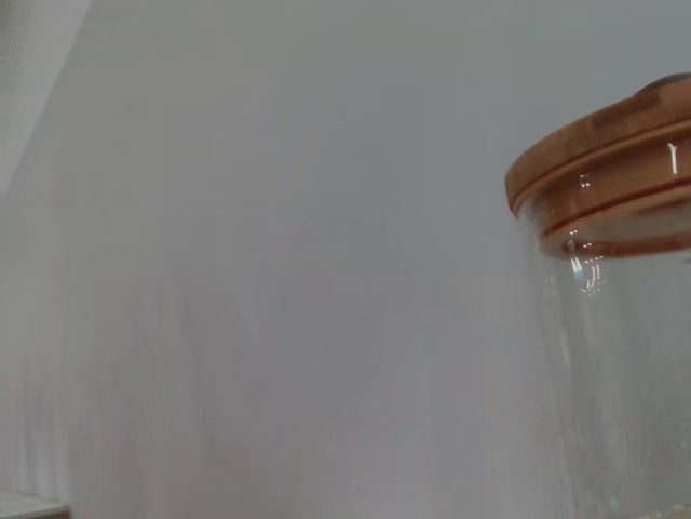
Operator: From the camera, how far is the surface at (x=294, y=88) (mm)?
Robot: 655 mm
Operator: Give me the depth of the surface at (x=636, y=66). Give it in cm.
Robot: 35.9 cm
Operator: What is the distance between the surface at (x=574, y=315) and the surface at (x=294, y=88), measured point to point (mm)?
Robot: 436 mm
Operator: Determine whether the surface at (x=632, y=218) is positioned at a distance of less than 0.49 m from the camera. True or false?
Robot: True
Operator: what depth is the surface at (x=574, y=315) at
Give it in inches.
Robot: 11.9 in
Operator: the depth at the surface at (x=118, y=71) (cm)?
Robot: 103.5 cm
